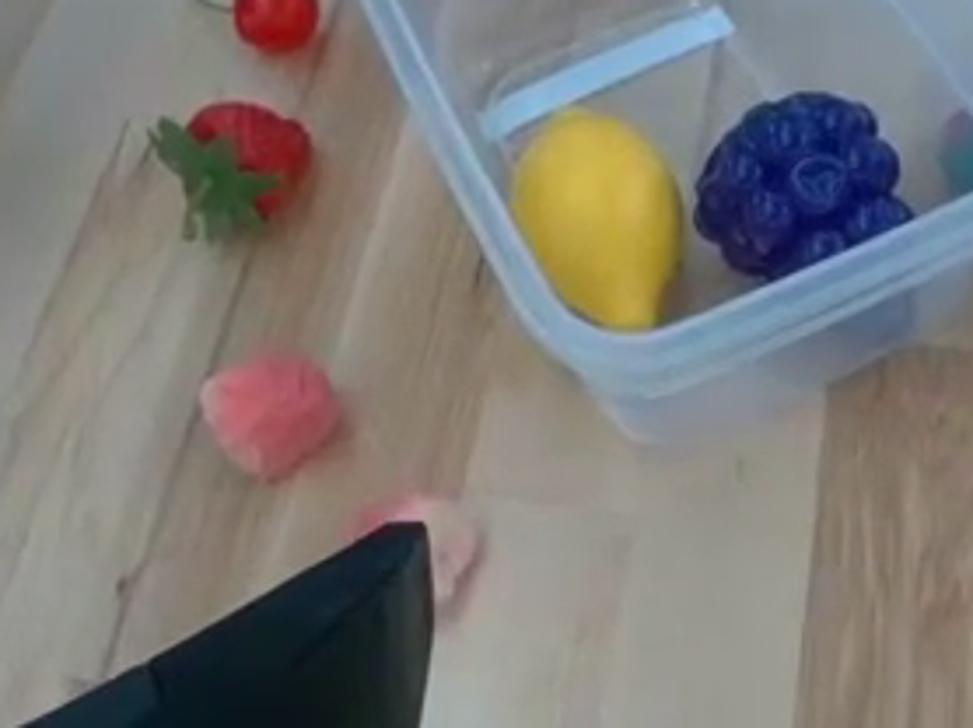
Q: If this photo were flipped horizontally, left to right, would the lemon at <593, 183> be on the left or right side of the pink fruit at <264, 397>?
A: left
Q: Sliding the pink fruit at <264, 397> straight sideways out of the frame, which way is the shorter trip, left or right?
A: left
Q: Which is safer from a crop that removes the bottom part of the photo, the pink fruit at <264, 397> or the lemon at <593, 183>?
A: the lemon
